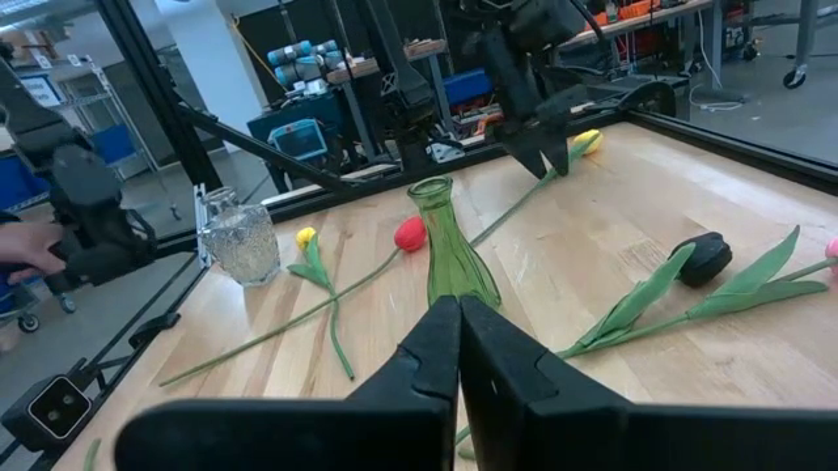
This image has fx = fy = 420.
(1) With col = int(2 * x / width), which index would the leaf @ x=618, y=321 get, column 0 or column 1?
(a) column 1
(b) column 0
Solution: a
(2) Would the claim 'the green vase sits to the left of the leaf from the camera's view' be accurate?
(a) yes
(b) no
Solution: a
